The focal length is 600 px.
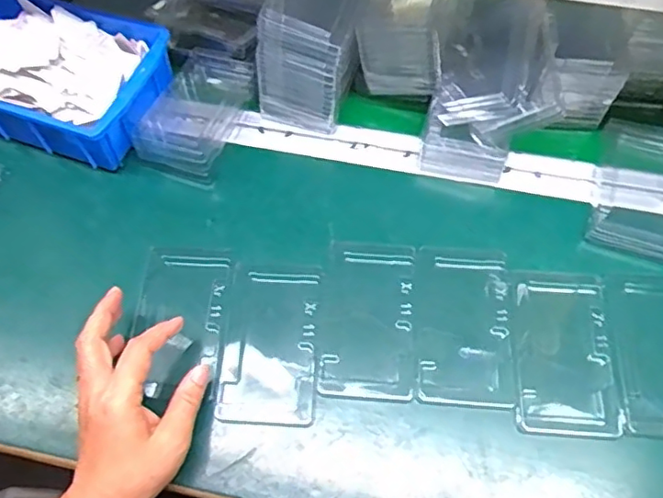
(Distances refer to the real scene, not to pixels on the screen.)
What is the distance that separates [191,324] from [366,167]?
0.710 ft

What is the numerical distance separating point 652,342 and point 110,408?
407 millimetres

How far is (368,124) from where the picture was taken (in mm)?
585

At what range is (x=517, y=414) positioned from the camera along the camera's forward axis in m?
0.45

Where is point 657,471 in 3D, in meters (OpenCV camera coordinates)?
(0.234, 0.159, 0.437)

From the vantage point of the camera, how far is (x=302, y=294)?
0.49 metres

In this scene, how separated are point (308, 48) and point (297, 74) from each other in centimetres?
3.2

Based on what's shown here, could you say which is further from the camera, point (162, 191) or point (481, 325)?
point (162, 191)

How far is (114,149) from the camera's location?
1.725ft

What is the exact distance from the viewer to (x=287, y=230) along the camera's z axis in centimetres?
51.9

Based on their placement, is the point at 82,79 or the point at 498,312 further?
the point at 82,79

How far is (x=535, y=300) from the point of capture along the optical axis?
48.2 cm

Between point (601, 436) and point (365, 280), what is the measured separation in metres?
0.21

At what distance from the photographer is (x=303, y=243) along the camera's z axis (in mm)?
511

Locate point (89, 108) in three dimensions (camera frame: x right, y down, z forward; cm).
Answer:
(-22.0, -12.7, 53.6)

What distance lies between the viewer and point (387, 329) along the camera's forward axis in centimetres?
47.8

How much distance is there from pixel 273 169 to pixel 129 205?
132 mm

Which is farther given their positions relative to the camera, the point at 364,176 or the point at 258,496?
the point at 364,176

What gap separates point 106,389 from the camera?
0.40 meters

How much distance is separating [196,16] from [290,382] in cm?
40.3

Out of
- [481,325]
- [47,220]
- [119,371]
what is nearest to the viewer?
[119,371]

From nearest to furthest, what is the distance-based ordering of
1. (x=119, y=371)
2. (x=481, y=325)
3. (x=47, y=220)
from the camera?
1. (x=119, y=371)
2. (x=481, y=325)
3. (x=47, y=220)

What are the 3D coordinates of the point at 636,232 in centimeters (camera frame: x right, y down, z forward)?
(25.6, -1.4, 50.4)
